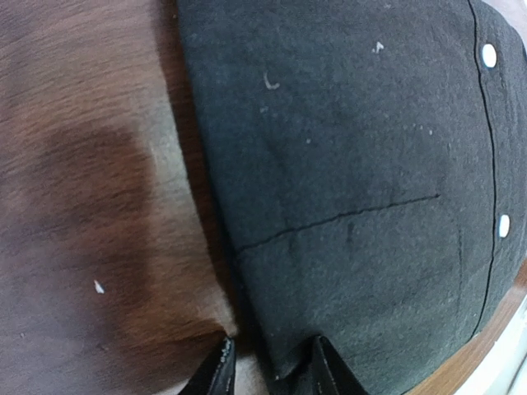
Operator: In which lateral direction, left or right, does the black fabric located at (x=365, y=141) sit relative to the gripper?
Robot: My answer: right.
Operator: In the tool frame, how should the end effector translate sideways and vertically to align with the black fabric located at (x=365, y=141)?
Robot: Shift 3.0 centimeters right and 7.0 centimeters up.
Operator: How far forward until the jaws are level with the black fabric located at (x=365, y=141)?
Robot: 2.5 centimeters or so.
